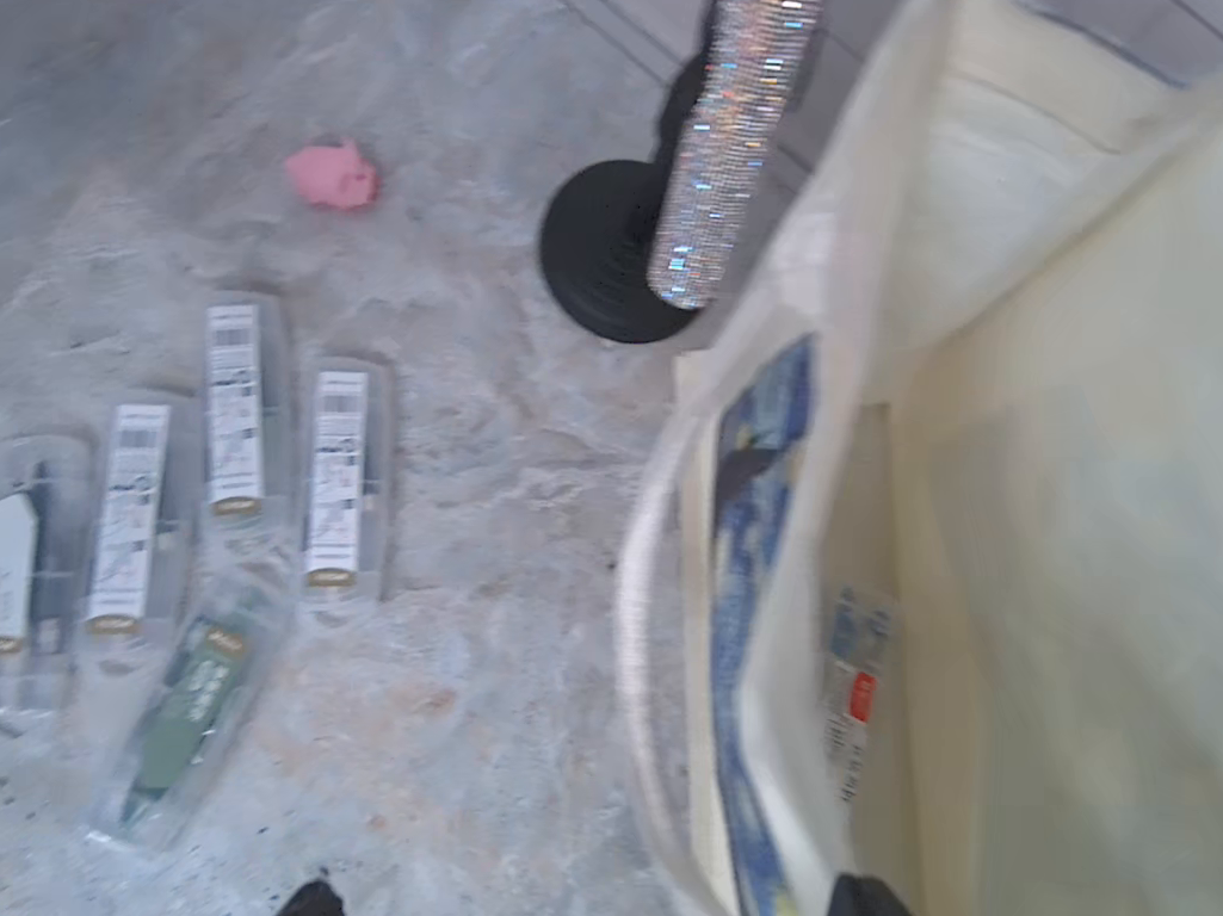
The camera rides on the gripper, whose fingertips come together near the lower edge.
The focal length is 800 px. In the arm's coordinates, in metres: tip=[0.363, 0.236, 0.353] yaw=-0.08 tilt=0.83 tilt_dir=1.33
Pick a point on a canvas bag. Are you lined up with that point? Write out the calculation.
Canvas bag: pixel (1216, 464)
Spot straight below the gripper: (477, 808)
Offset right in the picture ≈ 0.241 m
Offset up in the picture ≈ 0.113 m
Picture right, in the arm's axes = (cos(yaw), sin(yaw)) = (cos(-0.08), sin(-0.08)) = (0.997, -0.080)
Picture up, in the arm's axes = (-sin(yaw), cos(yaw)) = (0.080, 0.997)
Move = offset right × picture right + offset up × picture up = 0.241 × (0.997, -0.080) + 0.113 × (0.080, 0.997) = (0.249, 0.093) m
Target = tip + move = (0.363, 0.236) + (0.249, 0.093) = (0.612, 0.329) m
Distance to move = √(0.249² + 0.093²) = 0.266 m
Lined up (within 0.02 m)? 0.266 ≥ 0.02, so no
